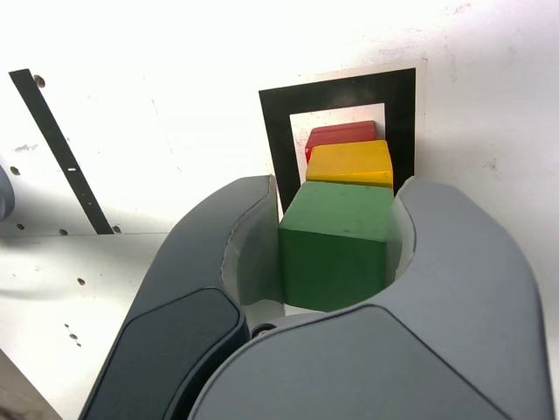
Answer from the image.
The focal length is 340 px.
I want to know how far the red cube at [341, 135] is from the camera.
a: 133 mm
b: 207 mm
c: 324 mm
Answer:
b
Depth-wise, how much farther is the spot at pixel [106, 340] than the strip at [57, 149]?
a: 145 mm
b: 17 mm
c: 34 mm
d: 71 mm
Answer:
a
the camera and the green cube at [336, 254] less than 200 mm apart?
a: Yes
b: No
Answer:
a
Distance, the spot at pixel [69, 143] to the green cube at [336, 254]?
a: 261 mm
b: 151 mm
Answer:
a
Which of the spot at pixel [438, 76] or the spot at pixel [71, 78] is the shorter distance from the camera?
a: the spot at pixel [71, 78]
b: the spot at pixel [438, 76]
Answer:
b
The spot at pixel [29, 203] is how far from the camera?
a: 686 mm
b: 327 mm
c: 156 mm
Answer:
b
